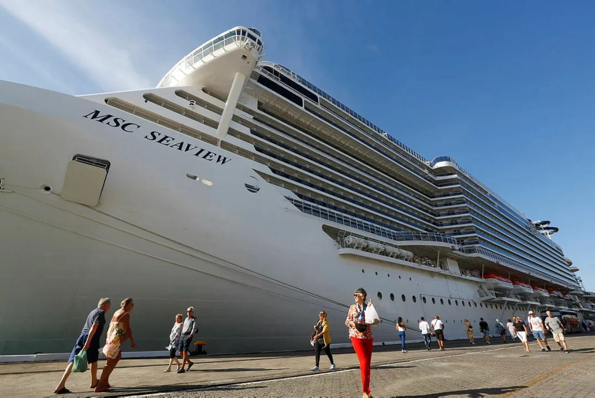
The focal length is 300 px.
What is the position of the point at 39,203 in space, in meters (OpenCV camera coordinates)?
(-6.27, 0.10, 7.20)

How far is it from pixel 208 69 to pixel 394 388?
1234 centimetres

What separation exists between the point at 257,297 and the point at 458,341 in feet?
47.9

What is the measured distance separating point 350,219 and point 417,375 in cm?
994

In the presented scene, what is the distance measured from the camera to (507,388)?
12.7 feet

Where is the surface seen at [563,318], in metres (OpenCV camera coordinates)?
(26.24, 11.73, 29.20)

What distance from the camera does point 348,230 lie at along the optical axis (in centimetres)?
1420

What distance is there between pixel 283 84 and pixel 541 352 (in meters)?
15.4

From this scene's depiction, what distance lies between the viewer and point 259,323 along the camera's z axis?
970 cm

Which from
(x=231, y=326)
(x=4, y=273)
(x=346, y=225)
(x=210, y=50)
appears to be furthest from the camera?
(x=346, y=225)

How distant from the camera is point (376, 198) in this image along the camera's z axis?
19.0 meters

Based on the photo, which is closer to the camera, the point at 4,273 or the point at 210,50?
the point at 4,273

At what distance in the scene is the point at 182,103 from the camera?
1129 cm

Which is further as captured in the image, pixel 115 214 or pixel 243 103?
pixel 243 103

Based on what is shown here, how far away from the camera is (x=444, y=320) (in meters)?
18.0

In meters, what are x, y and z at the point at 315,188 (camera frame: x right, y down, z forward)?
(0.90, -0.55, 15.09)

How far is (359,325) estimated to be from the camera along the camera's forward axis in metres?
3.54

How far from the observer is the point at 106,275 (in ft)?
25.3

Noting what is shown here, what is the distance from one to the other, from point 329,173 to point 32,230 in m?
12.4

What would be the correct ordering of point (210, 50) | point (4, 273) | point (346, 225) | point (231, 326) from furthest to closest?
1. point (346, 225)
2. point (210, 50)
3. point (231, 326)
4. point (4, 273)

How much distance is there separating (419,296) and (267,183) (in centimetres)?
1138

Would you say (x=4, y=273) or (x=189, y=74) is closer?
(x=4, y=273)

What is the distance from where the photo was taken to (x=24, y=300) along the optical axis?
7.12 m
